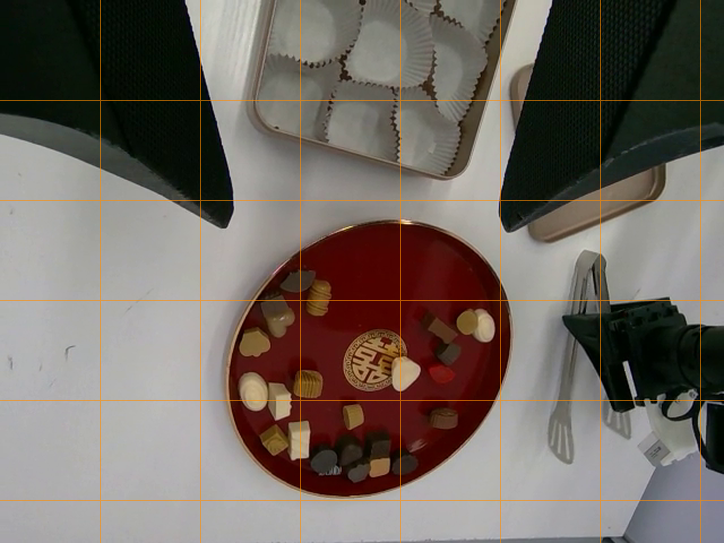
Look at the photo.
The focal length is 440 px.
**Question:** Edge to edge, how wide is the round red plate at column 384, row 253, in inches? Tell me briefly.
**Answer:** 11.7 inches, roughly.

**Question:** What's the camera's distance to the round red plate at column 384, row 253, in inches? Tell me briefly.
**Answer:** 16.7 inches, roughly.

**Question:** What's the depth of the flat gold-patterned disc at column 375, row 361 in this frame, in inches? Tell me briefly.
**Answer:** The depth is 18.0 inches.

